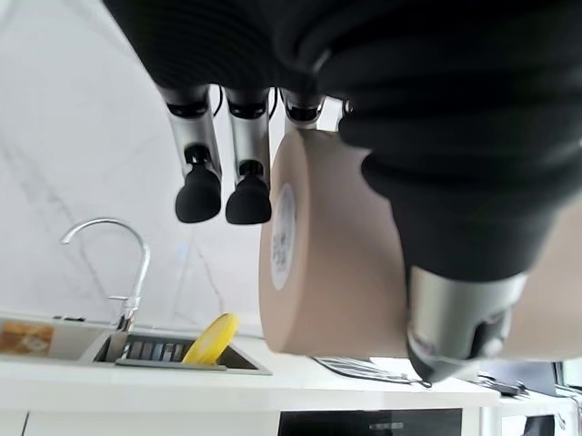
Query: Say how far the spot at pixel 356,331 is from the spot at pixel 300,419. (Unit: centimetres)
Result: 59.7
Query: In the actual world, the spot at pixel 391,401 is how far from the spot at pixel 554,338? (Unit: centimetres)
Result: 65.8
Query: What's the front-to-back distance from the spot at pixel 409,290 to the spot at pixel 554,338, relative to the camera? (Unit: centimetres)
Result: 2.3
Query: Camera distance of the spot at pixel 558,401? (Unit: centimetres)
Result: 106.7
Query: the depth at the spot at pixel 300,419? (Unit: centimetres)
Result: 58.2
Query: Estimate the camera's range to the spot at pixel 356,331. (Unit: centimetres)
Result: 9.5
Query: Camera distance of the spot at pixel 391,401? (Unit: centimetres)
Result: 65.3
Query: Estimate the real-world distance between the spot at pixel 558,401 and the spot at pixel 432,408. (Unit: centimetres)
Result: 77.7
